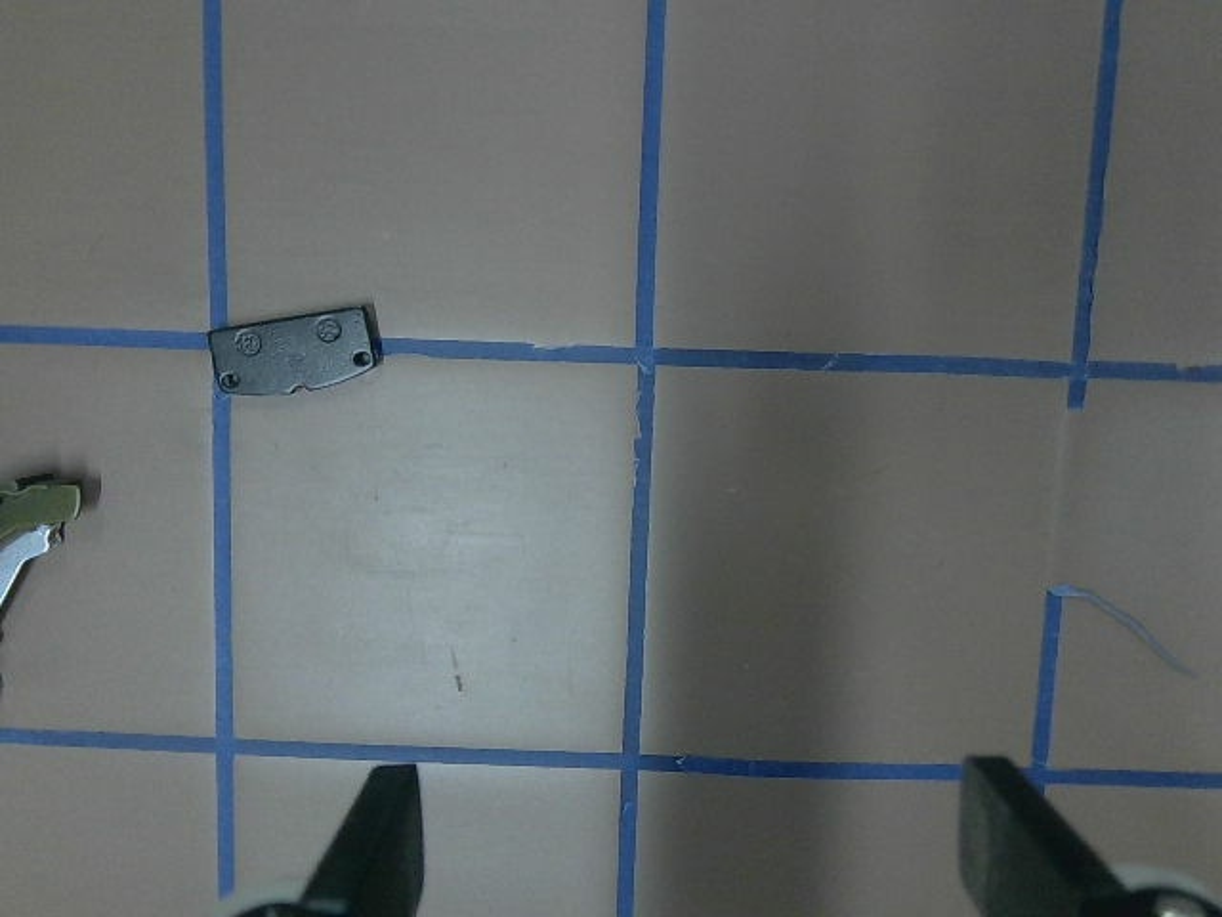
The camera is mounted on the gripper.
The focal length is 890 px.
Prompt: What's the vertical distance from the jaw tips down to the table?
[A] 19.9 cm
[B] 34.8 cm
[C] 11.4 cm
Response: [B] 34.8 cm

